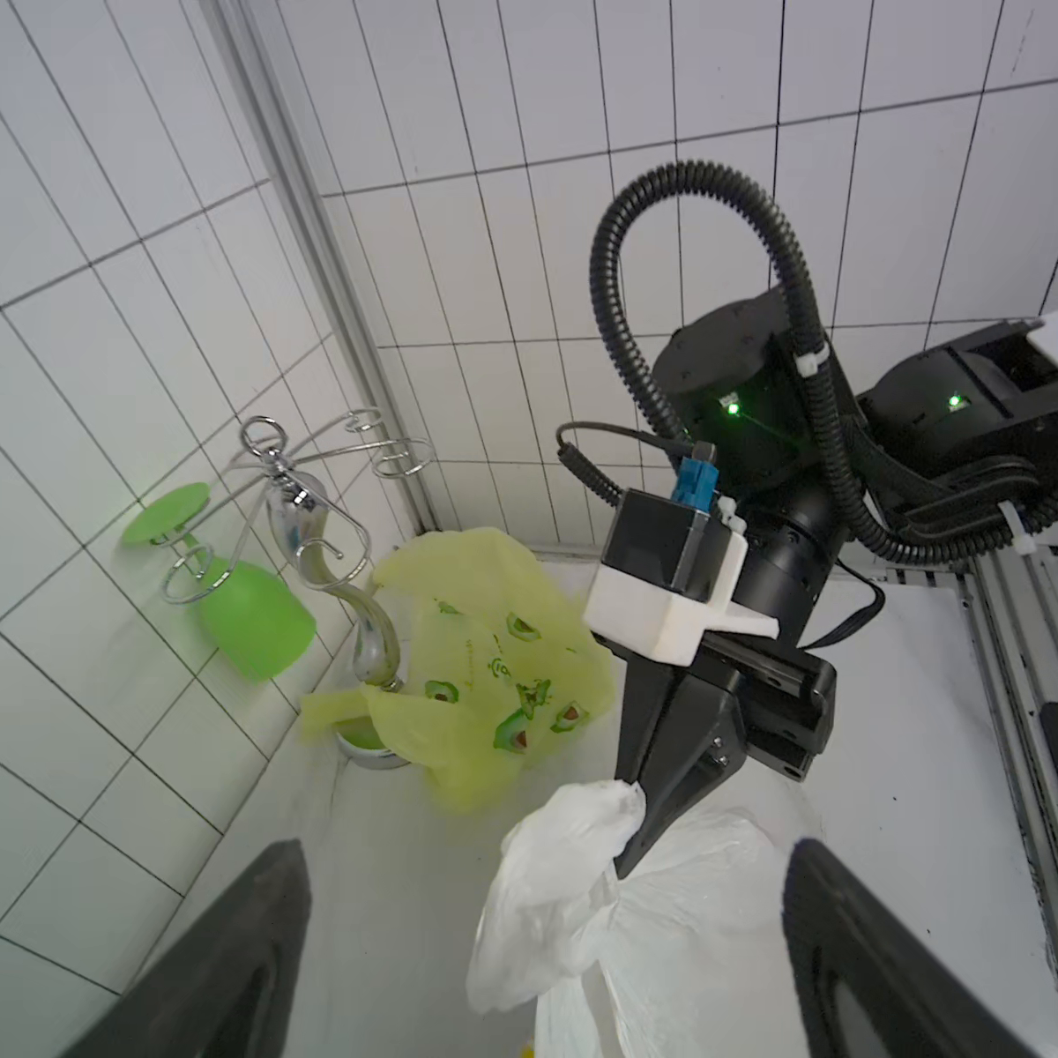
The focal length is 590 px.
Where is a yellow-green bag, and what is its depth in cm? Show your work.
Location: (511, 674)
Opposite edges: (422, 764), (536, 560)
Apparent size = √((536 − 422)² + (764 − 560)²) = 234 px
Real size ≈ 22.1 cm
Distance from the camera = focal length × real size ÷ apparent size = 590 × 22.1 ÷ 234 = 55.7 cm
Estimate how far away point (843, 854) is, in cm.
48.0
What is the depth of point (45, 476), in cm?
44.3
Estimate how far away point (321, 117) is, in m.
0.582
